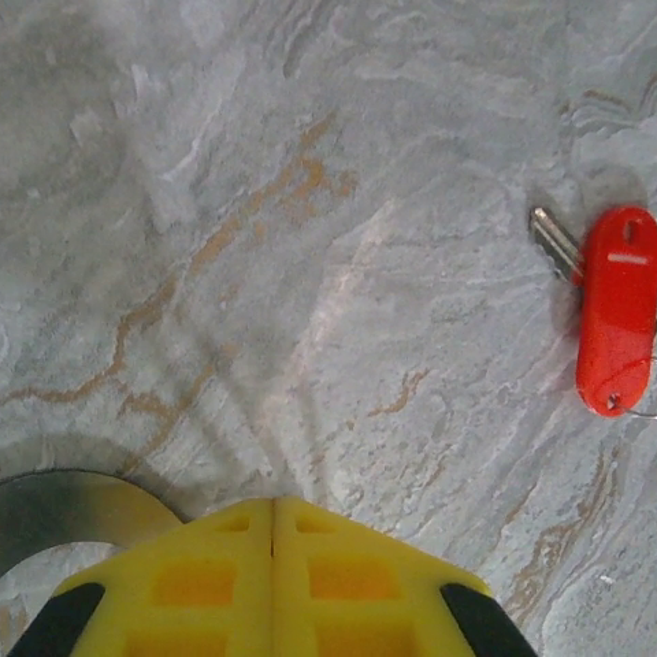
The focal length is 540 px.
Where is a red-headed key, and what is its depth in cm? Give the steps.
Location: (626, 242)
Edges: (613, 416), (625, 206)
Size in pixels = √((625 - 613)² + (416 - 206)²) = 210 px
Actual size ≈ 4.8 cm
Depth = focal length · actual size / size in pixels = 540 · 4.8 / 210 = 12.3 cm
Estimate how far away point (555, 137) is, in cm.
11.4
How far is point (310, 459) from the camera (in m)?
0.109
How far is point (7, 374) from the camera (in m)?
0.088
